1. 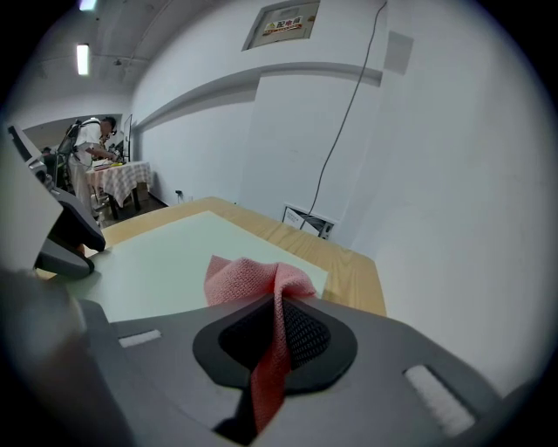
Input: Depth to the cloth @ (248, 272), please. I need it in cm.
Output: 11.3 cm
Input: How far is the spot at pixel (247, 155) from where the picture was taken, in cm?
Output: 75.8 cm
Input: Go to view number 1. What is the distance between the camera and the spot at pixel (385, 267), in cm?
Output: 23.9 cm
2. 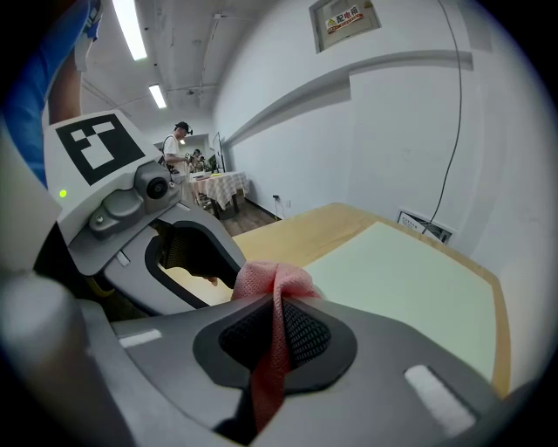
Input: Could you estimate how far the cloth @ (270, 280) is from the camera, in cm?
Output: 11.3 cm
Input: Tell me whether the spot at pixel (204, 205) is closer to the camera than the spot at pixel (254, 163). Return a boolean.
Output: false
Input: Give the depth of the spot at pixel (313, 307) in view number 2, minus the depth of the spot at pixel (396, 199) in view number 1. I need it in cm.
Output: -21.8 cm
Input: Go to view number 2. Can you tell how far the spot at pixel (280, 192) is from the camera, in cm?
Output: 172.6 cm
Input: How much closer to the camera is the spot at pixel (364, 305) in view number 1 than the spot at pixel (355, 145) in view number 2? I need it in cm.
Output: 46.0 cm
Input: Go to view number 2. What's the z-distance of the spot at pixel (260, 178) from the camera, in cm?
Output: 210.7 cm
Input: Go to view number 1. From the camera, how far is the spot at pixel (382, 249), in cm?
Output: 28.9 cm
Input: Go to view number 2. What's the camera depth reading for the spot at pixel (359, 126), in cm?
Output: 57.1 cm
